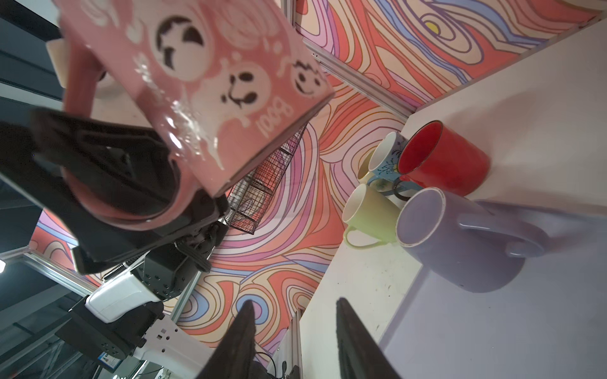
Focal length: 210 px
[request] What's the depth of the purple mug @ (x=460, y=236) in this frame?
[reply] About 20.4 centimetres
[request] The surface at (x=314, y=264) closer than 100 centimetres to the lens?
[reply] Yes
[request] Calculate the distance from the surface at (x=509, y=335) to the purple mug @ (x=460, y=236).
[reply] About 8.7 centimetres
